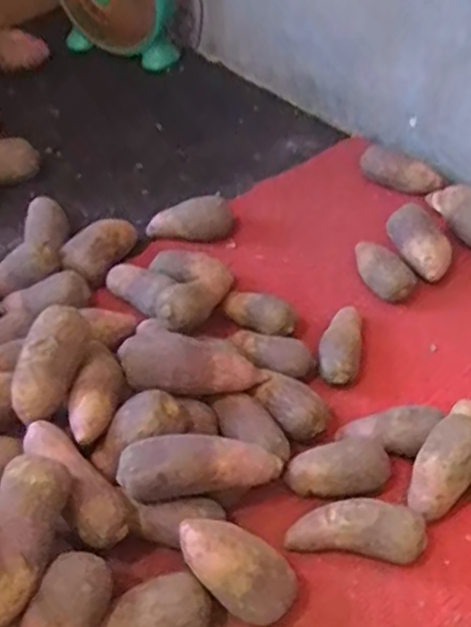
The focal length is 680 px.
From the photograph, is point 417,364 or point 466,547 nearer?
point 466,547

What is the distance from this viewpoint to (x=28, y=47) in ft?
4.812

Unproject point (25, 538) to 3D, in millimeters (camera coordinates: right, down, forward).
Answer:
(-223, 240, 706)

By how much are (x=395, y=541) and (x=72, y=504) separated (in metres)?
0.375

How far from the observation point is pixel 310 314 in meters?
1.074

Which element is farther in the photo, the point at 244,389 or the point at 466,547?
the point at 244,389

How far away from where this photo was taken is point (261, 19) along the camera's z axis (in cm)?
140.2

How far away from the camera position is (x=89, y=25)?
1535 millimetres

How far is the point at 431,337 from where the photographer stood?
1.046 meters

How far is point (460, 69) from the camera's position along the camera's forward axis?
114.6 centimetres

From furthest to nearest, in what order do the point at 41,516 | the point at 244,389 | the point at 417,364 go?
the point at 417,364 → the point at 244,389 → the point at 41,516

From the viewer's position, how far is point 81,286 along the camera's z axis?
1058 mm

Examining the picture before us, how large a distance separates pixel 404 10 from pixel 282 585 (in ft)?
3.095

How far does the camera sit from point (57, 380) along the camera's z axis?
831mm

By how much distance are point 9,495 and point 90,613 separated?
15.0cm

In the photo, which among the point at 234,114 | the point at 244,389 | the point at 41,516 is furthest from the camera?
the point at 234,114

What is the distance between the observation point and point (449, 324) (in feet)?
3.478

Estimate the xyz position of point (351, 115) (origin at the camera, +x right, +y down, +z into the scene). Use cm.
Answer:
(23.1, -38.8, 138.4)

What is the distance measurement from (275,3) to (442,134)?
1.392 ft

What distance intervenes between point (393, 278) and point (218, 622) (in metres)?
0.579

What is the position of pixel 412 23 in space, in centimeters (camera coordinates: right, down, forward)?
(29.4, -47.7, 116.9)

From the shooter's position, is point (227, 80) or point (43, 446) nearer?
point (43, 446)

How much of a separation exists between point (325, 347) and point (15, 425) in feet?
1.447
